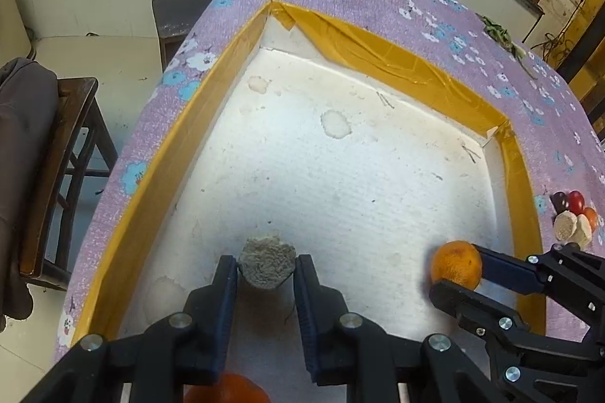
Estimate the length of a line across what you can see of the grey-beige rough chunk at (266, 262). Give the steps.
Actual size ≈ 2.2 cm
Edges: (254, 287), (279, 237)
Size in pixels = √((279 − 254)² + (287 − 237)²) = 56 px
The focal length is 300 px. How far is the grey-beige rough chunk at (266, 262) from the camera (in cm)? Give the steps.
Depth = focal length × actual size / size in pixels = 300 × 2.2 / 56 = 11.8 cm
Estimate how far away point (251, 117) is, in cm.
17.2
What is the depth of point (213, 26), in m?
0.226
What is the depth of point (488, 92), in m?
0.274
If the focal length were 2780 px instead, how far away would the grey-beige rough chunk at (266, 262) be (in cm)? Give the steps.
Depth = focal length × actual size / size in pixels = 2780 × 2.2 / 56 = 109.2 cm
